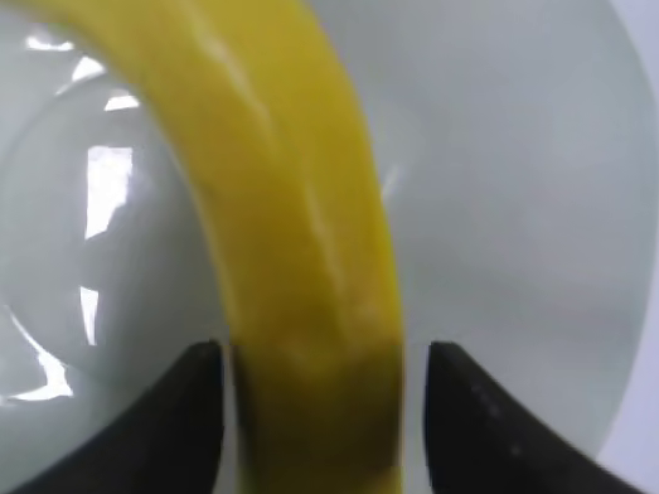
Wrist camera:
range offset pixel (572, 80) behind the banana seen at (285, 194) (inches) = 3.4
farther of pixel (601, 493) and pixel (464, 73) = pixel (464, 73)
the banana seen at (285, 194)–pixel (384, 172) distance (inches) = 3.1
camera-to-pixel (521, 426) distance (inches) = 3.5
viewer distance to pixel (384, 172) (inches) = 7.0
